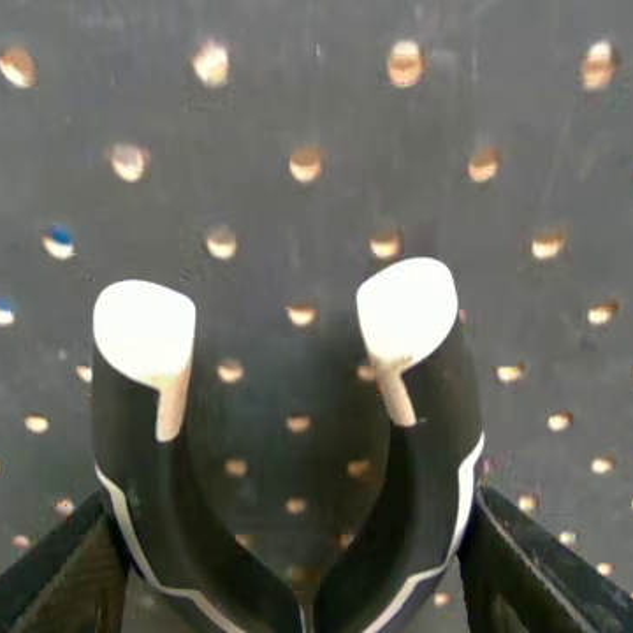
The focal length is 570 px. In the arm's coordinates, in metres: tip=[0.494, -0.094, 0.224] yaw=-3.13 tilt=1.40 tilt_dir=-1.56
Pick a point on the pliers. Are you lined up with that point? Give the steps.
Pliers: at (152, 475)
Where the gripper would land if it went straight down: (279, 576)
Gap right in the image ≈ -0.019 m
Gap up in the image ≈ -0.007 m, ignoring height (the point only appears above the landing spot because of the viewpoint)
Image right, in the arm's axes = (cos(yaw), sin(yaw)) = (cos(-3.13), sin(-3.13)) = (-1.000, -0.012)
Image up, in the arm's axes = (-sin(yaw), cos(yaw)) = (0.012, -1.000)
Move = gap right * image right + gap up * image up = -0.019 * (-1.000, -0.012) + (-0.007) * (0.012, -1.000) = (0.019, 0.007) m
New position = tip + move = (0.494, -0.094) + (0.019, 0.007) = (0.513, -0.087) m
Distance to move = sqrt(0.019^2 + 0.007^2) = 0.02025 m
Lined up (within 0.02 m)? 0.02025 >= 0.02, so no
